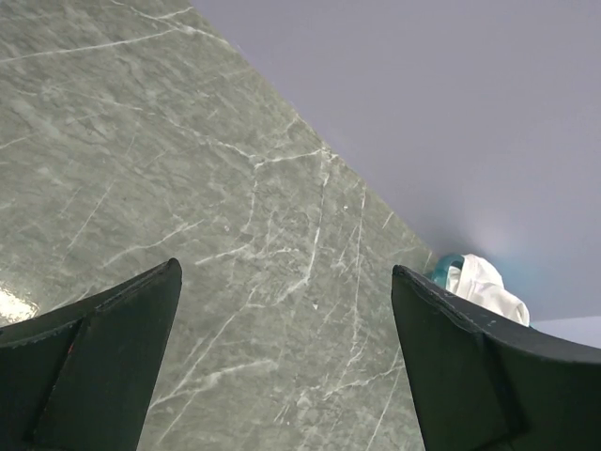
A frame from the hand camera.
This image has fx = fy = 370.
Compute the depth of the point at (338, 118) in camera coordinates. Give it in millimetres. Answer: 626 millimetres
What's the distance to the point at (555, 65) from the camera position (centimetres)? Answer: 46.2 centimetres
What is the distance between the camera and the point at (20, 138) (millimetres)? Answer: 344 millimetres
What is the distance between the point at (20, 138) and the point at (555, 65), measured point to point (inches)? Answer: 24.2 inches
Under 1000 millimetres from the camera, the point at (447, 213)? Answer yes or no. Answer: yes
